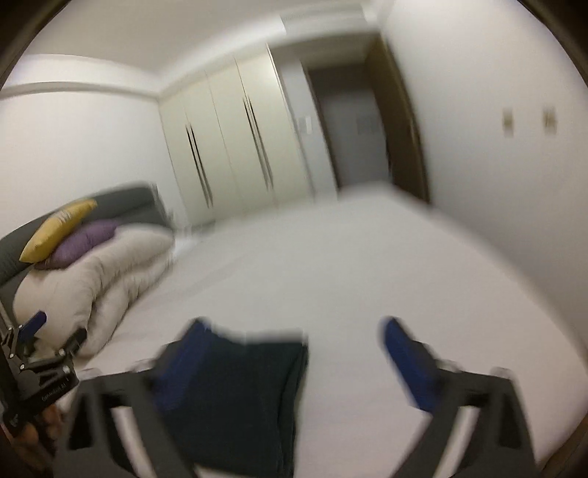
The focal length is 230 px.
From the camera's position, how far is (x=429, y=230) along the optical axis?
2.148ft

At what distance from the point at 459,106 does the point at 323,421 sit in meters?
2.037

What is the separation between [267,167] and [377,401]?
262.1 cm

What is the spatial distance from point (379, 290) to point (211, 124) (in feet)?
8.985

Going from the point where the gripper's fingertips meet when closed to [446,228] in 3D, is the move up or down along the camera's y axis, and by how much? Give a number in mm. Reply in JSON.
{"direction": "up", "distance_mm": 112}

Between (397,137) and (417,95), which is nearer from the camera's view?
(417,95)

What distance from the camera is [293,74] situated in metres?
2.652

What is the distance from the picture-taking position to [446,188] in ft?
5.896

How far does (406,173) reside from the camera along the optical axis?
250.2cm

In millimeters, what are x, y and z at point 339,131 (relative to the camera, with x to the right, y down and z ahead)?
(787, -2076, 3443)

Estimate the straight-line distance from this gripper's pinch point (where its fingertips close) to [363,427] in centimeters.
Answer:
21.3

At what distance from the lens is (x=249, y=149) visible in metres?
2.448

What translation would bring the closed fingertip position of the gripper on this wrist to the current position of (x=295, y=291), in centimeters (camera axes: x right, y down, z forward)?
(0.5, 6.7, 45.8)

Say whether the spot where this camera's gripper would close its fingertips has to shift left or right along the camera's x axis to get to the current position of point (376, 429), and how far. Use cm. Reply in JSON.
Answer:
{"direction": "right", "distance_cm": 10.0}

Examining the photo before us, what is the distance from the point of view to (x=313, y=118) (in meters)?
2.913

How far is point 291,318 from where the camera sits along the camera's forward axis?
47.7 centimetres

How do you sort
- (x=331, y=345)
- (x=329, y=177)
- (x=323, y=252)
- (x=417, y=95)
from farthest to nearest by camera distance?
(x=329, y=177)
(x=417, y=95)
(x=323, y=252)
(x=331, y=345)

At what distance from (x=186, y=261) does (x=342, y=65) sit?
12.326 feet

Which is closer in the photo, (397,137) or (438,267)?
(438,267)

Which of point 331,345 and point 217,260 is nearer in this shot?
point 331,345

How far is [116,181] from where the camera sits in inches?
58.77

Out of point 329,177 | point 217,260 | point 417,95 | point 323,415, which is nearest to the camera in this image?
point 323,415

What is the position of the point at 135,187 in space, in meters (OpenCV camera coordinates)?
(-1.353, -0.548, 1.526)

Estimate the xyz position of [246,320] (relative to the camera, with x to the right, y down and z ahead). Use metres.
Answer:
(-0.114, 0.167, 0.524)

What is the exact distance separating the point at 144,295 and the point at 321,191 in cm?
288.5

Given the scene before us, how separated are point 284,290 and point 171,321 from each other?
384 mm

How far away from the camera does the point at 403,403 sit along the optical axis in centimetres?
21.6
